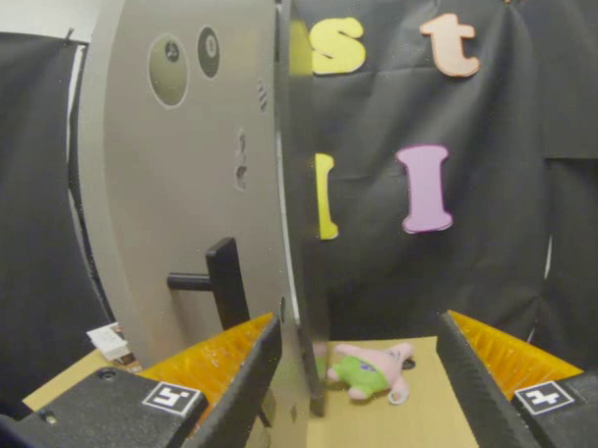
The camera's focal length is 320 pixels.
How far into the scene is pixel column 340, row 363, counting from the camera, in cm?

74.0 cm

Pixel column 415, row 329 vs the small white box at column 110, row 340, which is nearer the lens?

The small white box at column 110, row 340

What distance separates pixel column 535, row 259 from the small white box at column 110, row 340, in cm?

143.2 cm

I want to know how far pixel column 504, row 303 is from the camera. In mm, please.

951 mm

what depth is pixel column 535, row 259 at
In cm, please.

87.5 cm

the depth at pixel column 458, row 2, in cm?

75.2 cm

